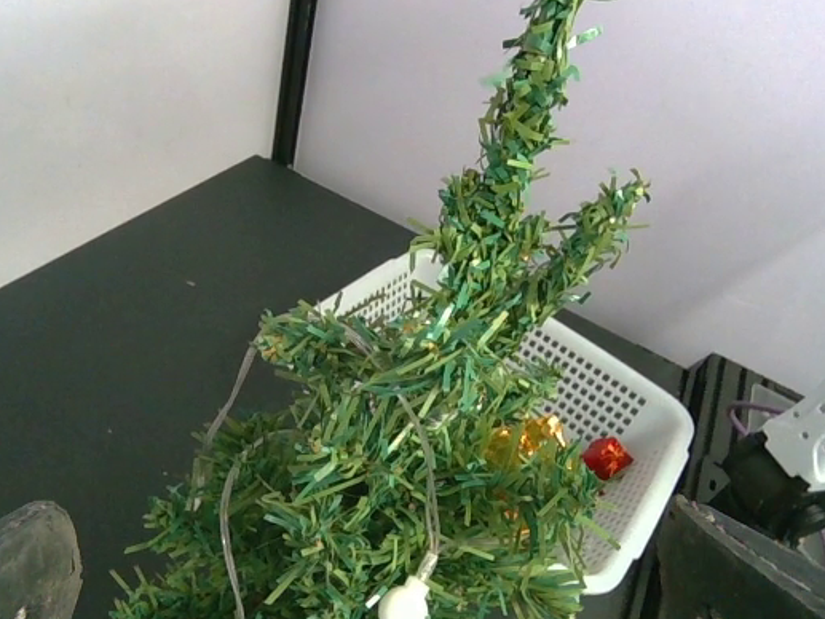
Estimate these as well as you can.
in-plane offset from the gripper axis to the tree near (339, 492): Left by 11 mm; down by 59 mm.
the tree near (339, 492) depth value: 192 mm.
